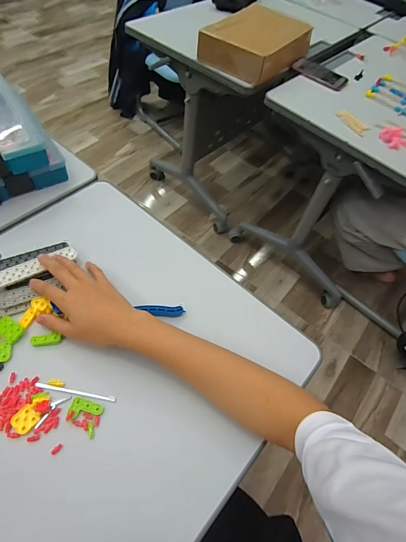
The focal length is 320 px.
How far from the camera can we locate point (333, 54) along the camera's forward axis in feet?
3.483

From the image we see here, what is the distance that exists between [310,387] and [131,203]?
870 millimetres

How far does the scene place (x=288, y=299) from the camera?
4.091 feet

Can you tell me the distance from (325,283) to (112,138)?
1.287 metres

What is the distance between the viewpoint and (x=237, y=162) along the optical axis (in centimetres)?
168.4

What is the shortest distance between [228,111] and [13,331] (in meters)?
1.136

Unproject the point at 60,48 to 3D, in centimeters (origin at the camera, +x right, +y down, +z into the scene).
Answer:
(-97.9, -152.7, 223.1)

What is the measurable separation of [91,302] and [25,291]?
0.409 feet

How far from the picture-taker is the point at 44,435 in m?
0.368

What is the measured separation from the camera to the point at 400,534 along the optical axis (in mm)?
214

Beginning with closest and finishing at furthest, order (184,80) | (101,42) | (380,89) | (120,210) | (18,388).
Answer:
(18,388), (120,210), (380,89), (184,80), (101,42)

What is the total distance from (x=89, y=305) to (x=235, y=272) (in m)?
0.948

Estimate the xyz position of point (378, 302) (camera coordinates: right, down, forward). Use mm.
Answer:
(702, 127, 1293)

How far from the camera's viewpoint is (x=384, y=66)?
101.3cm

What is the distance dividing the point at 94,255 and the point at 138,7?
5.009 ft

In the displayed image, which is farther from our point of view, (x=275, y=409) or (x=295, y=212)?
(x=295, y=212)

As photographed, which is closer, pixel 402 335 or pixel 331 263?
pixel 402 335

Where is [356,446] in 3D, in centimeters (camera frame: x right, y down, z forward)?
(14.1, 16.1, 29.5)

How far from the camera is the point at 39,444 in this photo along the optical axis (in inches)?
14.23

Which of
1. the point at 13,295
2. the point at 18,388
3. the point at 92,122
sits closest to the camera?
the point at 18,388

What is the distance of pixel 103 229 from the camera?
0.540m

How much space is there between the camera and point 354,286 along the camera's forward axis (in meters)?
1.337

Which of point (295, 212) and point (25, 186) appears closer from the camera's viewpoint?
point (25, 186)
